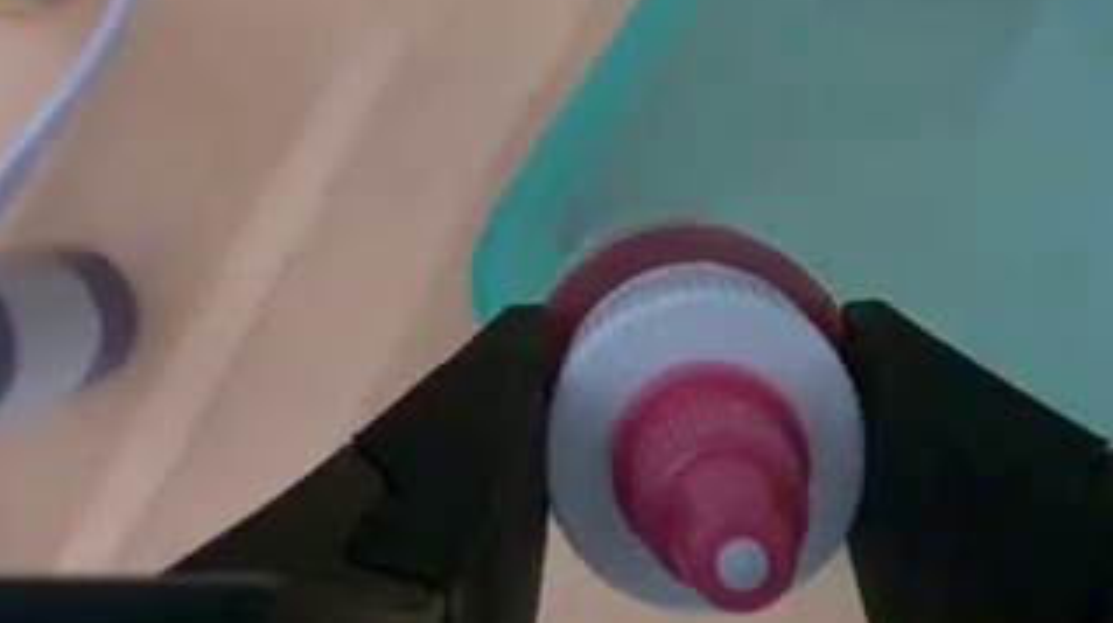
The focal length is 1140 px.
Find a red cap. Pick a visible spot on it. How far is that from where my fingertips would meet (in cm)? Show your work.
Where the fingertips would meet: pixel (700, 366), depth ≈ 11.0 cm
Red cap: pixel (712, 446), depth ≈ 8.1 cm
Forward = object depth - fingertip depth = 8.1 - 11.0 = -2.9 cm
Right of the fingertips ≈ -0.2 cm
Down from the fingertips ≈ 0.1 cm
Distance = √(forward² + right² + down²) = √((-2.9)² + (-0.2)² + 0.1²) = 2.9 cm
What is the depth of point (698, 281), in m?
0.09
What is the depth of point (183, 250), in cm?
26.8
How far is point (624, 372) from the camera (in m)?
0.09
